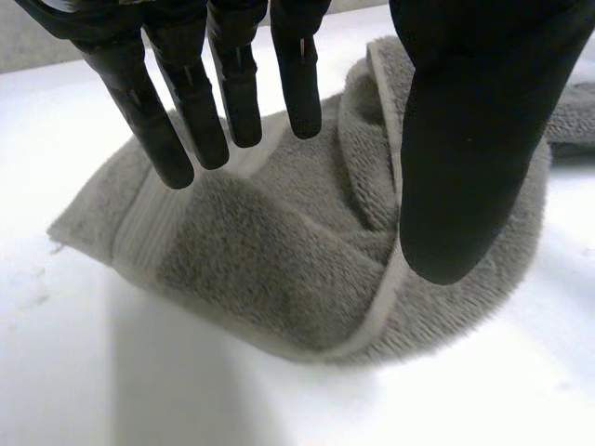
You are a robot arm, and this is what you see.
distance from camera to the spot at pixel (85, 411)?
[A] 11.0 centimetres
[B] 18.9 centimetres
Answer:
B
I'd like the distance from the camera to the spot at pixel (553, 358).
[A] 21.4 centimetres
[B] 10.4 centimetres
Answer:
A
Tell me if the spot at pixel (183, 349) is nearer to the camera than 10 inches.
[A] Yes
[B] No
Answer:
A
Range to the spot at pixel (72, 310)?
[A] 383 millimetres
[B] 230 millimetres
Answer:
B
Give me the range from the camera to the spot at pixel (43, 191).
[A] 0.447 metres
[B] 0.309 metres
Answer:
B
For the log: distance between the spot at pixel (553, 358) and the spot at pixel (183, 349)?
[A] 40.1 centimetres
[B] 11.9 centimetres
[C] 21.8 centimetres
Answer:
C
